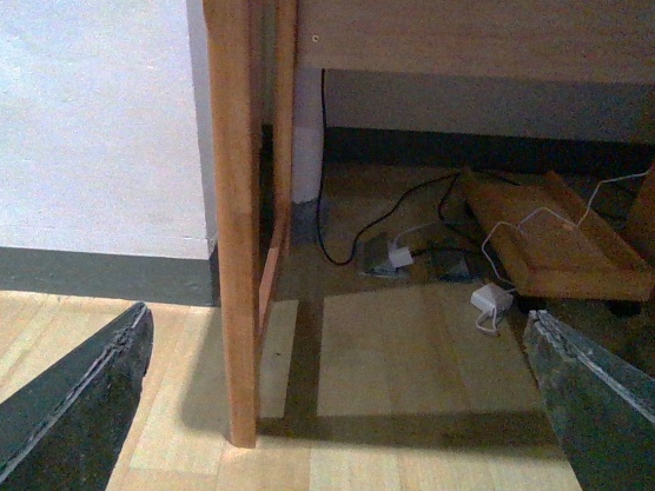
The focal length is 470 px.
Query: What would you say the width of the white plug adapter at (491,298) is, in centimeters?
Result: 6.7cm
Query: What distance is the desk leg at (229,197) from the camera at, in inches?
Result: 17.2in
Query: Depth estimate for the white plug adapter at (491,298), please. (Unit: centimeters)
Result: 92.4cm
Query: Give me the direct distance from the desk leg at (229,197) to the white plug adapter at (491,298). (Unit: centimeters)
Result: 68.2cm
